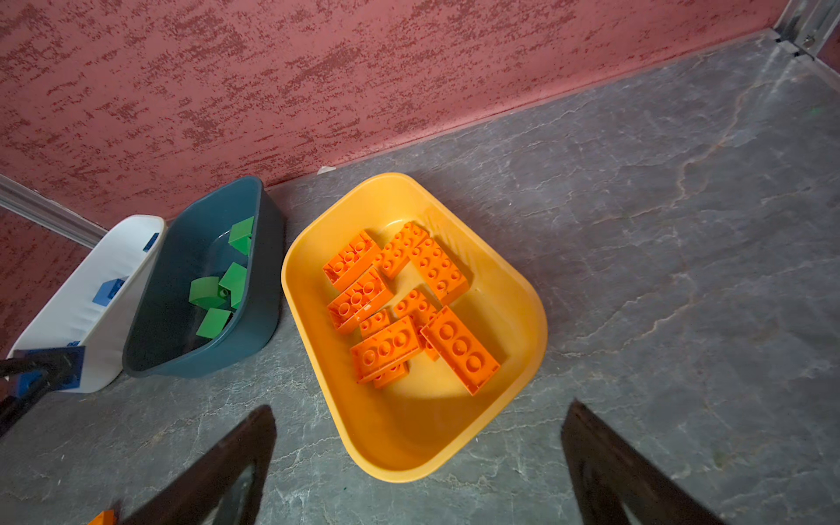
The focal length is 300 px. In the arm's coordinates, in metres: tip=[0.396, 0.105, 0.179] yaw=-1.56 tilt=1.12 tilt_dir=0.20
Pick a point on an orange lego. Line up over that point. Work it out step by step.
Orange lego: pixel (465, 354)
Spot straight below the gripper: (493, 452)
Offset right in the image ≈ -0.009 m
Offset up in the image ≈ 0.063 m
Image right, in the arm's axes = (cos(yaw), sin(yaw)) = (cos(-1.56), sin(-1.56)) = (0.011, -1.000)
Image up, in the arm's axes = (-sin(yaw), cos(yaw)) = (1.000, 0.011)
Move = offset right · image right + offset up · image up = -0.009 · (0.011, -1.000) + 0.063 · (1.000, 0.011) = (0.063, 0.010) m
Target = tip + move = (0.396, 0.105) + (0.063, 0.010) = (0.459, 0.115) m
Distance to move = √(0.063² + 0.010²) = 0.064 m
Lined up before moving (within 0.02 m)? 0.064 ≥ 0.02, so no
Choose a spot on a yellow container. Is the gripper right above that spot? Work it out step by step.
Yellow container: pixel (407, 425)
Spot straight below the gripper: (493, 452)
Offset right in the image ≈ -0.068 m
Offset up in the image ≈ 0.020 m
Image right, in the arm's axes = (cos(yaw), sin(yaw)) = (cos(-1.56), sin(-1.56)) = (0.011, -1.000)
Image up, in the arm's axes = (-sin(yaw), cos(yaw)) = (1.000, 0.011)
Move = offset right · image right + offset up · image up = -0.068 · (0.011, -1.000) + 0.020 · (1.000, 0.011) = (0.019, 0.068) m
Target = tip + move = (0.396, 0.105) + (0.019, 0.068) = (0.415, 0.173) m
Distance to move = √(0.019² + 0.068²) = 0.071 m
Lined up (within 0.02 m)? 0.071 ≥ 0.02, so no
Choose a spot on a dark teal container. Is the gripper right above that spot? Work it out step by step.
Dark teal container: pixel (164, 348)
Spot straight below the gripper: (493, 452)
Offset right in the image ≈ -0.368 m
Offset up in the image ≈ 0.108 m
Image right, in the arm's axes = (cos(yaw), sin(yaw)) = (cos(-1.56), sin(-1.56)) = (0.011, -1.000)
Image up, in the arm's axes = (-sin(yaw), cos(yaw)) = (1.000, 0.011)
Move = offset right · image right + offset up · image up = -0.368 · (0.011, -1.000) + 0.108 · (1.000, 0.011) = (0.104, 0.369) m
Target = tip + move = (0.396, 0.105) + (0.104, 0.369) = (0.500, 0.474) m
Distance to move = √(0.104² + 0.369²) = 0.383 m
Lined up (within 0.02 m)? 0.383 ≥ 0.02, so no
